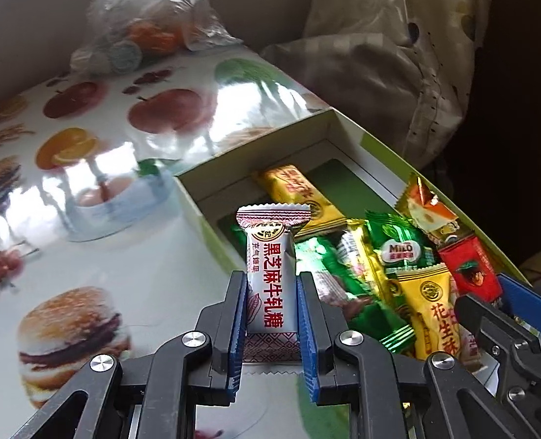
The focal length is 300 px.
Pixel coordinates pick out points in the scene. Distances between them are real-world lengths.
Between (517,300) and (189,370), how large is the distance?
162 millimetres

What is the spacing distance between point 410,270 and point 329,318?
97 mm

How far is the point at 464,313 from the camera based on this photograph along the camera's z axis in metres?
0.126

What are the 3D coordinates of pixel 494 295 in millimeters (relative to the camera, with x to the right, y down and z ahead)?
(119, 42, 125)

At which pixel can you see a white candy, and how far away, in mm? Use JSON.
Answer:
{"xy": [271, 280], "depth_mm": 112}

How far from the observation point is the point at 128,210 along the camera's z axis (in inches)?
8.40

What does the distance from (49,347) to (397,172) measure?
281mm

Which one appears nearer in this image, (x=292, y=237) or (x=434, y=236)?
(x=292, y=237)

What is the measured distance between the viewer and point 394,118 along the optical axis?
507 millimetres

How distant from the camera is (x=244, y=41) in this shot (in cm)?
53.3

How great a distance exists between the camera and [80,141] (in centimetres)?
25.9

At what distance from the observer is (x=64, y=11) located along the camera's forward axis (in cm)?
30.5

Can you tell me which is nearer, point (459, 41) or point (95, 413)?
point (95, 413)

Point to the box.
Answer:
(202, 203)

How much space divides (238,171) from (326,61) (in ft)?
1.290

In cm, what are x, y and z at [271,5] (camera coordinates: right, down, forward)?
(0.4, -43.2, 50.0)

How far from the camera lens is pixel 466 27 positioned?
378 millimetres

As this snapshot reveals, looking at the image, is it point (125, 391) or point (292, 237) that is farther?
point (292, 237)

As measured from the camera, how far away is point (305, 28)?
0.537 meters
